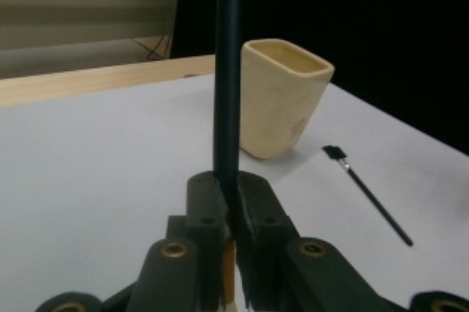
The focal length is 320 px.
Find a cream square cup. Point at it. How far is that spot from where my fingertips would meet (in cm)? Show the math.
Where the fingertips would meet: pixel (222, 199), depth ≈ 11.4 cm
Cream square cup: pixel (285, 73), depth ≈ 30.5 cm
Forward = object depth - fingertip depth = 30.5 - 11.4 = 19.1 cm
Right of the fingertips ≈ 7.7 cm
Down from the fingertips ≈ -10.7 cm
Total distance = √(forward² + right² + down²) = √(19.1² + 7.7² + (-10.7)²) = 23.2 cm
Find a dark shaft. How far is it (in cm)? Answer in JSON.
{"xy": [227, 124], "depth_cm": 8.1}
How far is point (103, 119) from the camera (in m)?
0.368
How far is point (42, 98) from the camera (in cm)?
40.0
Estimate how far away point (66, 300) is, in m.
0.061
